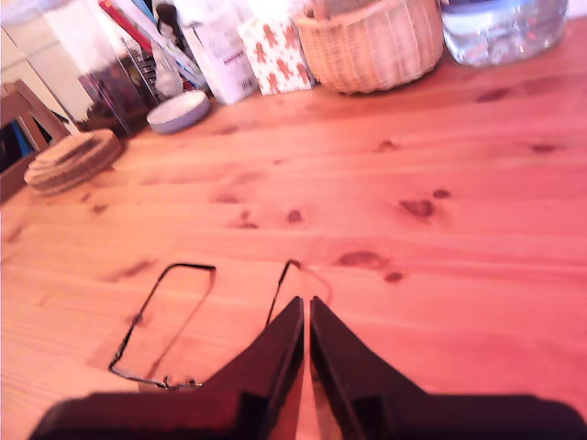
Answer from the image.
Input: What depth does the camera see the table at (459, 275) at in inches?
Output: Approx. 12.3 inches.
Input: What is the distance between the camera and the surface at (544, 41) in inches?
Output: Approx. 21.1 inches.
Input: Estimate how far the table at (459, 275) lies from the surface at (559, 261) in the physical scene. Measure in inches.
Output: Approx. 2.6 inches.
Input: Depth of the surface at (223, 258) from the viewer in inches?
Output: Approx. 17.0 inches.
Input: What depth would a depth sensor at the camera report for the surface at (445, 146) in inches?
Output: Approx. 17.9 inches.
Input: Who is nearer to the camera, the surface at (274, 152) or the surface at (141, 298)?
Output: The surface at (141, 298).
